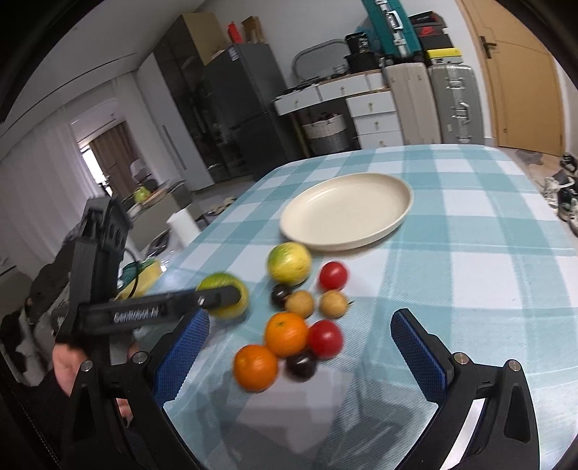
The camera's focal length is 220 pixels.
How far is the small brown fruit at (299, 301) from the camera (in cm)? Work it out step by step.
Real size ≈ 2.6 cm
Edge pixels: (287, 297), (314, 308)
Apparent size = √((314 - 287)² + (308 - 297)²) = 29 px
Distance = focal length × real size / apparent size = 220 × 2.6 / 29 = 19.7 cm
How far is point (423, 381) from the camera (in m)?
0.068
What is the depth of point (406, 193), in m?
0.280
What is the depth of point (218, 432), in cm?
13.3
